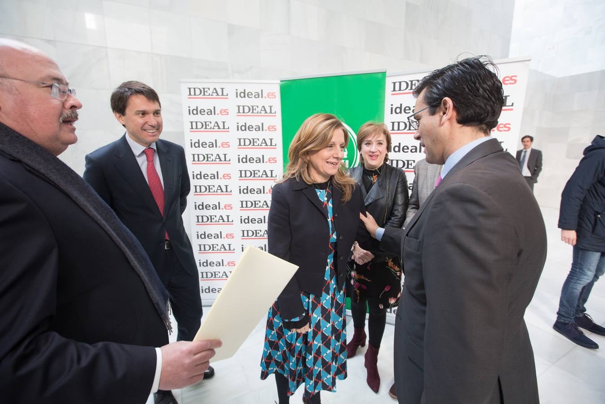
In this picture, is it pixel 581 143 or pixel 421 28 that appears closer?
pixel 421 28

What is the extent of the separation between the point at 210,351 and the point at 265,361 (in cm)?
89

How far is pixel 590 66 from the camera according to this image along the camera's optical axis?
8.30 meters

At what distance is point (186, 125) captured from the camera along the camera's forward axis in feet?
9.30

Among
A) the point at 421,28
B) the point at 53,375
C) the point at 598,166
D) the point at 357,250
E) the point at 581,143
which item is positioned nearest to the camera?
the point at 53,375

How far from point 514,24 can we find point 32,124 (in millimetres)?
13575

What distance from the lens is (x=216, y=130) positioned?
287 centimetres

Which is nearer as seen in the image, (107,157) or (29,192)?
(29,192)

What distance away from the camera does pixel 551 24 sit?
909cm

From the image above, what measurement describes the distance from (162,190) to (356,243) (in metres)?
1.45

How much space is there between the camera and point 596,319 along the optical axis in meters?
2.85

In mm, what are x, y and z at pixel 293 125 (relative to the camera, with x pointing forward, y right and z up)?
(2885, -93, 814)

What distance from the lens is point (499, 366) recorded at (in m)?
0.85

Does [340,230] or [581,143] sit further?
[581,143]

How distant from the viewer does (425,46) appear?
5508 mm

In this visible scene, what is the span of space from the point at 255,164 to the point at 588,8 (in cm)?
1213

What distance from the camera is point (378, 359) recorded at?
238cm

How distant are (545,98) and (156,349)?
12103 millimetres

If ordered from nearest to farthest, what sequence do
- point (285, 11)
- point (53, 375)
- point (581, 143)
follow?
point (53, 375)
point (285, 11)
point (581, 143)

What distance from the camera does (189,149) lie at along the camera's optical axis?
2.86 m

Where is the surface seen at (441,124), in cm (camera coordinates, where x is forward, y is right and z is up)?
(97, 50, 28)

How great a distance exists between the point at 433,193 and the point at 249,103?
93.0 inches

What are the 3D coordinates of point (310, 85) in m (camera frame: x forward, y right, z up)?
(2.76, 0.08, 1.18)
